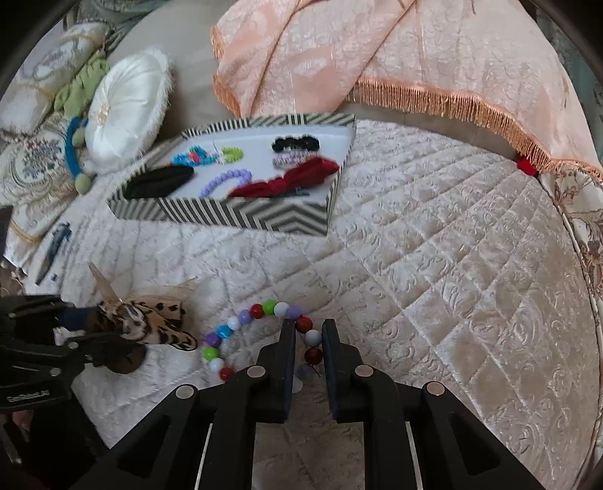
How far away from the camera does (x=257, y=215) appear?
18.9 cm

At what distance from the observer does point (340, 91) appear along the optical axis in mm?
322

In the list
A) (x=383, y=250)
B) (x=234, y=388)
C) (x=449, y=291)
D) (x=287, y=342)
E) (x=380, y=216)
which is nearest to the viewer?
(x=234, y=388)

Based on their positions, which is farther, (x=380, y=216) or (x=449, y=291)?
(x=380, y=216)

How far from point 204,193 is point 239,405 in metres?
0.249

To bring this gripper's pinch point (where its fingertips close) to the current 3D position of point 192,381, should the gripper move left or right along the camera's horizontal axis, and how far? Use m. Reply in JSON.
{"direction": "left", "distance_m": 0.073}

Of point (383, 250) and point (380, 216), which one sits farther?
point (380, 216)

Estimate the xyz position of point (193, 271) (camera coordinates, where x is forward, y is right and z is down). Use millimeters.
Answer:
(186, -96, 3)

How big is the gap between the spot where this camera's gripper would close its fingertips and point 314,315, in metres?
0.023

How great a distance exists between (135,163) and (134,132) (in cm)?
8.1

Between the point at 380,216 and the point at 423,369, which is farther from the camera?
the point at 380,216

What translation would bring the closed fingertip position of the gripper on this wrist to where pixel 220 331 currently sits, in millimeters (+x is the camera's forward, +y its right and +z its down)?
(10, -55, 5)

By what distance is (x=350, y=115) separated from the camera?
28.4 cm

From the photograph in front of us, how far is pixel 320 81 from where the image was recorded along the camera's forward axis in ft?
1.052

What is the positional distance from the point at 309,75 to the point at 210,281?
1.319 feet

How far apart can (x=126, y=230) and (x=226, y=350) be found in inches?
9.66

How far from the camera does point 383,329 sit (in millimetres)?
139

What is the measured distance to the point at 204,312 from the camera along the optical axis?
0.523 ft

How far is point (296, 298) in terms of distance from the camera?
160 millimetres

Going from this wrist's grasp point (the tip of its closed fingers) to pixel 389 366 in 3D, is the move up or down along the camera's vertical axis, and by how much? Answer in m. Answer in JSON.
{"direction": "down", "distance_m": 0.023}

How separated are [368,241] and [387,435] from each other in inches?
6.19

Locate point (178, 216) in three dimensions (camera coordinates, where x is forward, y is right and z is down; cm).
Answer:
(22.1, -13.4, -5.5)

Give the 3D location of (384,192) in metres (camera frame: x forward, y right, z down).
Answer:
(0.224, 0.084, -0.079)

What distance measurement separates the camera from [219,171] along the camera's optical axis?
0.945ft

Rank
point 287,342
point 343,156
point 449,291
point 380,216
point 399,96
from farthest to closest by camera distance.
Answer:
1. point 399,96
2. point 343,156
3. point 380,216
4. point 449,291
5. point 287,342

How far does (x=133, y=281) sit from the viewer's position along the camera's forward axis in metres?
0.188

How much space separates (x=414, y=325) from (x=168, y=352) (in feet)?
0.564
